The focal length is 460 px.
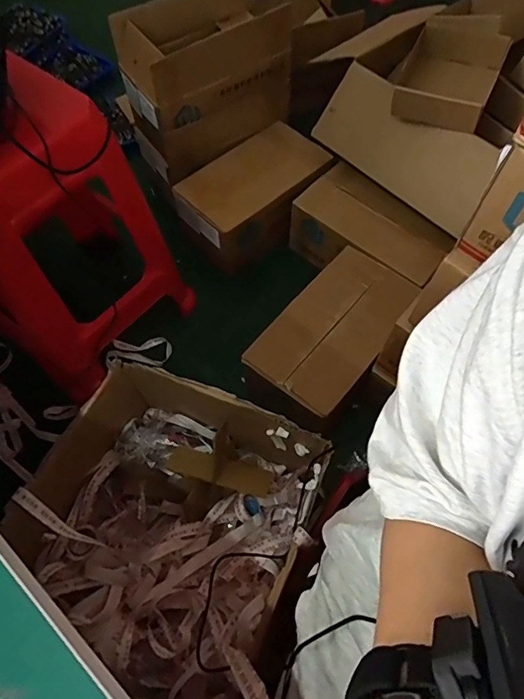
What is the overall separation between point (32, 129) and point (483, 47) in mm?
917

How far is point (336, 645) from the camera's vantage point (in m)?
0.39

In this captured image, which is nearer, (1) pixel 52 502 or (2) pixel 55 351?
(1) pixel 52 502

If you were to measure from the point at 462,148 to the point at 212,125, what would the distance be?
1.956ft

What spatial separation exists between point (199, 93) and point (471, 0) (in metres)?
0.70

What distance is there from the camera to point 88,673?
21.6 centimetres

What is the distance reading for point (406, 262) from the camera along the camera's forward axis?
3.356ft

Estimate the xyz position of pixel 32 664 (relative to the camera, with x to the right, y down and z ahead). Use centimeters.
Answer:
(-10.8, 14.9, 21.6)

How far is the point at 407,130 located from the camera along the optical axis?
1047 millimetres

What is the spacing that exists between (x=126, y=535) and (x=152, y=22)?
116.2cm

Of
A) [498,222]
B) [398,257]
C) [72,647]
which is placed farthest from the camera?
[398,257]

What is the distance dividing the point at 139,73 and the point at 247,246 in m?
0.47

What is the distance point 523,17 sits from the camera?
106.9 cm

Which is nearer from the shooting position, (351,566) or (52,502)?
(351,566)

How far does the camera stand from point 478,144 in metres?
0.97

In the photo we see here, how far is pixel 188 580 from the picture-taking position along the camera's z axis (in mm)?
704

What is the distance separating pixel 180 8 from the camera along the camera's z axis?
3.642 ft

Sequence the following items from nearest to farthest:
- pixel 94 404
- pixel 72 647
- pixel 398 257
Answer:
pixel 72 647
pixel 94 404
pixel 398 257

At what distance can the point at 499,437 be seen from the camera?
0.20 m

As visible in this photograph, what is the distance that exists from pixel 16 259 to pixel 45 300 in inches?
3.98

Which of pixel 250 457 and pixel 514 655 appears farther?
pixel 250 457

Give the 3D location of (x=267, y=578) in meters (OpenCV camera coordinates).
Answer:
(0.009, 0.368, 0.734)

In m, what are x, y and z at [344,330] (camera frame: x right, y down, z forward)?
(0.175, -0.041, 0.966)
